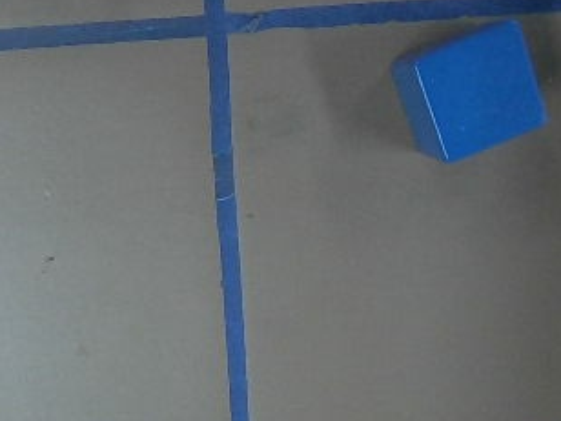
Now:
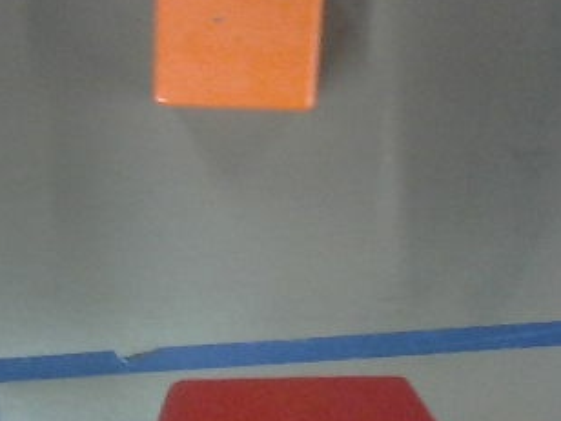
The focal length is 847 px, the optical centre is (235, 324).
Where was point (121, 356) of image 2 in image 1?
out of view
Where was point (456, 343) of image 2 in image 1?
[94, 36]
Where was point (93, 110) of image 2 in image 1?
out of view
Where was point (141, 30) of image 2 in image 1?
out of view
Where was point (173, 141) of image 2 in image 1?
out of view
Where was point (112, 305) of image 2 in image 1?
out of view
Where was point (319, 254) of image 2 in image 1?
out of view
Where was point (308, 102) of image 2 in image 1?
out of view
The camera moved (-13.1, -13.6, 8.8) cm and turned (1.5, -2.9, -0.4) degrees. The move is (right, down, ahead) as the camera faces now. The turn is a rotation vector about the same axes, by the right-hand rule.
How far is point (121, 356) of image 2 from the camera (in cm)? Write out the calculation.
In image 1: out of view, so can't triangulate
Depth ~ 32.9 cm
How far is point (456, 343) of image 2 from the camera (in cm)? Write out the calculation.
In image 1: (94, 36)
Lens distortion: small
Corrected for the turn = (94, 36) rotated by (-1.5, 2.9, 0.4) degrees = (141, 62)
Parallax in x = 141 - 456 = -315 px
Pixels from centre = 141 - 235 = -94 px
Depth = (focal length * move right - pixels from centre * move ahead) / parallax = (847 * (-13.1) - (-94) * 8.8) / (-315) = (-11095.7 - (-827.2)) / (-315) = -10268.5 / (-315) = 32.6 cm
